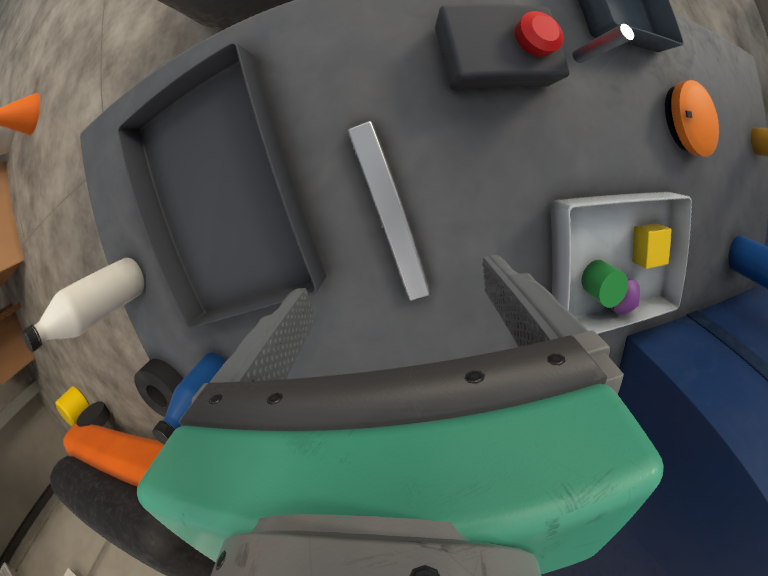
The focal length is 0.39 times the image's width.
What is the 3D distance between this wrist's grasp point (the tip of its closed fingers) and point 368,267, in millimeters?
197

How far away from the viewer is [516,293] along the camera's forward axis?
0.122 meters

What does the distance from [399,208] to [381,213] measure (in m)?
0.021

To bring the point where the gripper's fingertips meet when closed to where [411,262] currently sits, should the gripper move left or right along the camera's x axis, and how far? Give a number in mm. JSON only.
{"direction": "right", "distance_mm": 25}

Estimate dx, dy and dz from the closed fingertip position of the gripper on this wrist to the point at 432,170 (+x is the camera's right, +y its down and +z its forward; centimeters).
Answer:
(4.9, -13.7, 14.4)

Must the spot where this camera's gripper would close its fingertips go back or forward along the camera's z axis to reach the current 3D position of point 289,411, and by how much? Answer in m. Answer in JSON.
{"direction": "back", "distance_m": 0.119}

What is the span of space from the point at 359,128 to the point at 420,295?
20.9 centimetres

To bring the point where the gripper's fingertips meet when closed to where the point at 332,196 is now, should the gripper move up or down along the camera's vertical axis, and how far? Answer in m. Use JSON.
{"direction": "up", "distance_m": 0.111}

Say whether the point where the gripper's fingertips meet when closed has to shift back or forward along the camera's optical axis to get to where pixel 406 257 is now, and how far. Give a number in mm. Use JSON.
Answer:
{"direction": "forward", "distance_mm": 167}

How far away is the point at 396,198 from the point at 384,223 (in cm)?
3.2

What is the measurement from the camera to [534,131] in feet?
0.987

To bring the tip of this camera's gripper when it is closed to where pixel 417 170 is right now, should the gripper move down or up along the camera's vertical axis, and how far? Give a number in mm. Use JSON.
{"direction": "up", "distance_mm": 137}

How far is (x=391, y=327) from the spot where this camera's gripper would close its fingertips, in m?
0.230

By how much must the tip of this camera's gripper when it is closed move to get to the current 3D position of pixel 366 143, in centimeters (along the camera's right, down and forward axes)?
(-2.6, -16.0, 12.0)

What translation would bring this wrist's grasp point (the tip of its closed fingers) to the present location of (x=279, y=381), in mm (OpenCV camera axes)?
(-36, 25, -107)

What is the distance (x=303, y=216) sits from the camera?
349mm

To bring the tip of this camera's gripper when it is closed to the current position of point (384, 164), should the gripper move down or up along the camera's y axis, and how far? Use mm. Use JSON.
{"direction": "up", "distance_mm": 137}

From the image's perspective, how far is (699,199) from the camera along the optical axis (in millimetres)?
296

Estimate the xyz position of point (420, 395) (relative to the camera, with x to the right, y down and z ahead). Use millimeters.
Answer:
(8, 24, 64)

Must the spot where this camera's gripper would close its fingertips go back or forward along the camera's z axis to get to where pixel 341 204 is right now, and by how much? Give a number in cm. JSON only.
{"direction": "forward", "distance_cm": 16.5}
